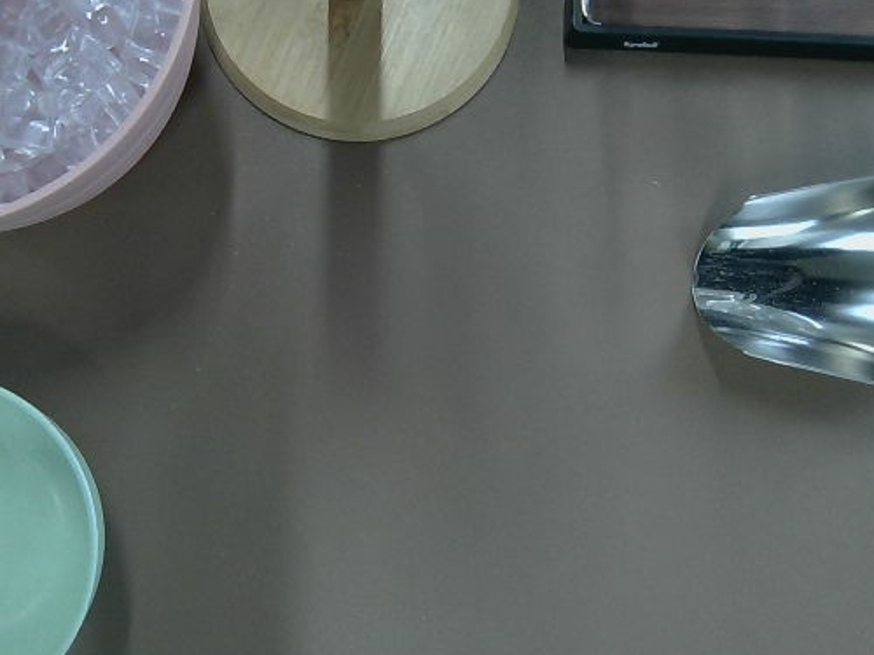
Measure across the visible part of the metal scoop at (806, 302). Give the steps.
True span ≈ 8.0 cm
Endpoints: (806, 187), (806, 371)
Span in pixels = 371 − 187 = 184 px
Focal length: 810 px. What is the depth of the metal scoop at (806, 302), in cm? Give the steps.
Distance = focal length × true span ÷ span in pixels = 810 × 8.0 ÷ 184 = 35.2 cm
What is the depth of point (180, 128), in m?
0.381
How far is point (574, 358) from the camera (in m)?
0.369
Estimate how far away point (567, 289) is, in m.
0.373
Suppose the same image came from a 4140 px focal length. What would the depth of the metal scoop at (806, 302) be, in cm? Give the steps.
Distance = focal length × true span ÷ span in pixels = 4140 × 8.0 ÷ 184 = 180.0 cm
